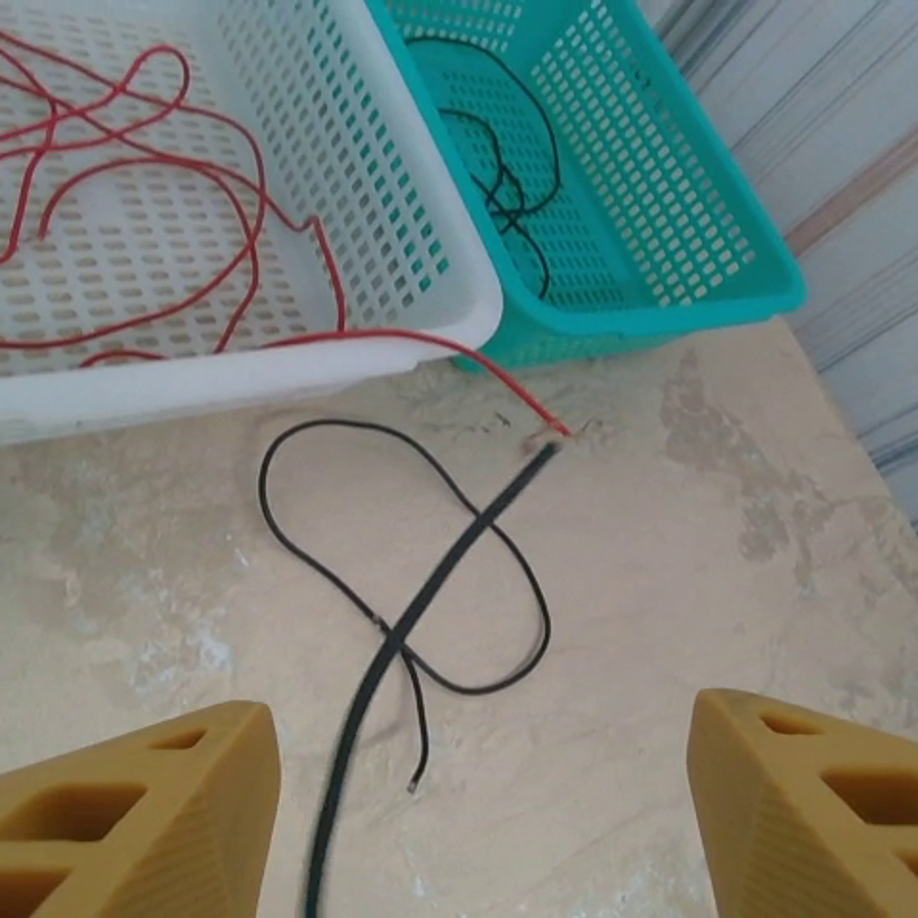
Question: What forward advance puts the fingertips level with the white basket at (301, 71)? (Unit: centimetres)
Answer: 39.7 centimetres

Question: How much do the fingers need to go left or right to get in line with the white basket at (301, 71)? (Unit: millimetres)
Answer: left by 99 millimetres

